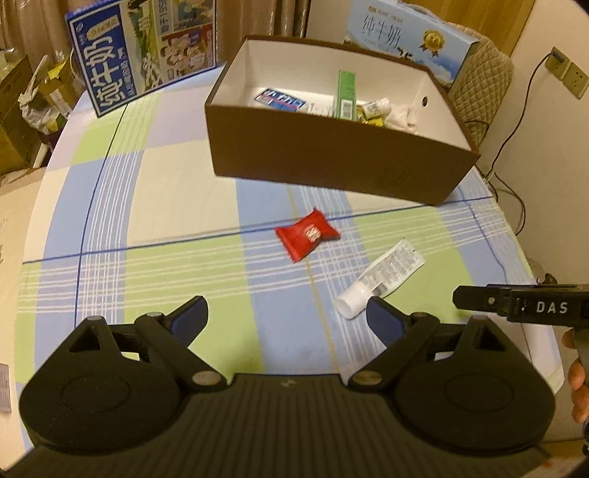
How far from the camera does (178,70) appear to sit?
0.45 meters

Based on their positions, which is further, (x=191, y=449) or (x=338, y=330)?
(x=338, y=330)

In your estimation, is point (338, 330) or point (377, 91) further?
point (377, 91)

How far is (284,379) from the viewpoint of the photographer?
2.38 inches

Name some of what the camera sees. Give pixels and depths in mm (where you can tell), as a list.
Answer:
- brown cardboard box (331, 146): 300 mm
- wall socket (571, 71)
- green carton (346, 93): 377 mm
- red snack packet (307, 233): 311 mm
- blue milk carton box (144, 51): 367 mm
- blue packet (279, 99): 412 mm

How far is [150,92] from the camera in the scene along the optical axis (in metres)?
0.45

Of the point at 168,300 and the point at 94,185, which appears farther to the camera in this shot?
the point at 94,185

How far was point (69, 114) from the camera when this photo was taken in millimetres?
717

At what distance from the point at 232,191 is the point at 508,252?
0.45 m

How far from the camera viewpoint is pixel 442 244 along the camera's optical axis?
1.128 feet

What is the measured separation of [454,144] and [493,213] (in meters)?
0.16

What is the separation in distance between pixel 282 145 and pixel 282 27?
1.23 m

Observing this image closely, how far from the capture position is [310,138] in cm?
29.1

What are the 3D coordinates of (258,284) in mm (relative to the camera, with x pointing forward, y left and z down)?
(294, 32, 55)

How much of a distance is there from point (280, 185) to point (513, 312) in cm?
30.6

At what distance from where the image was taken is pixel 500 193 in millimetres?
777

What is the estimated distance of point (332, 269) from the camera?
31.2 cm

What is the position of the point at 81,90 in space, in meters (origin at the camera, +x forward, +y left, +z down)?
(0.741, 0.816, -0.566)
